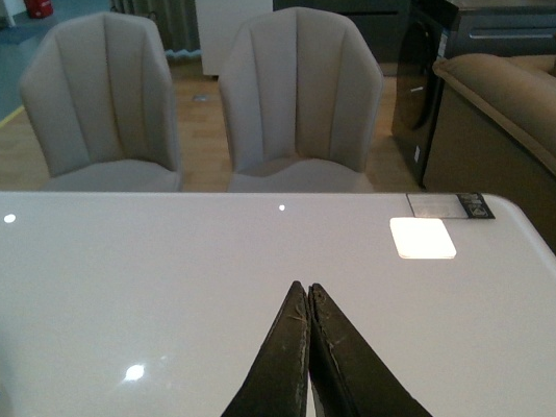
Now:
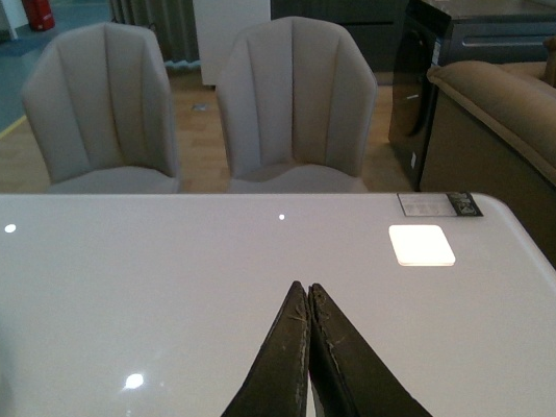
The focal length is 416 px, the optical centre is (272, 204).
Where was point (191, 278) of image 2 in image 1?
[194, 281]
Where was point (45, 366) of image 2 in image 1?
[44, 374]
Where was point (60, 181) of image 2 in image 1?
[59, 175]
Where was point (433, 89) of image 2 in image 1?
[439, 82]
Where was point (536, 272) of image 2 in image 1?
[549, 277]
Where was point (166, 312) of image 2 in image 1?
[168, 316]
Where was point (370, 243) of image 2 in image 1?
[378, 245]
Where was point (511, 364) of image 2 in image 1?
[525, 374]
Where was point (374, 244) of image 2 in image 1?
[382, 246]
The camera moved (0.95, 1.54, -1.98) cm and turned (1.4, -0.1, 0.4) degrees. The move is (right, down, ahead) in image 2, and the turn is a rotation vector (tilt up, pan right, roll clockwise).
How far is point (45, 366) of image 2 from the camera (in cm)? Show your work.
In image 1: (44, 374)
Lens distortion: small
With the camera's turn undone = (44, 374) rotated by (-1.4, 0.1, -0.4) degrees = (44, 387)
Disparity in y = 387 − 366 = 21 px
Pixels from centre = 387 − 204 = 183 px
Depth = (focal length × move down − pixels from centre × move ahead) ÷ disparity = (416 × 1.54 − 183 × (-1.98)) ÷ 21 = (640.64 − (-362.34)) ÷ 21 = 1002.98 ÷ 21 = 47.8 cm
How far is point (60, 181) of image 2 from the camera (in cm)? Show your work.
In image 1: (59, 175)
Lens distortion: small
With the camera's turn undone = (59, 175) rotated by (-1.4, 0.1, -0.4) degrees = (60, 187)
Disparity in y = 187 − 181 = 6 px, too small to triangulate
Depth by eye ≈ 127.8 cm
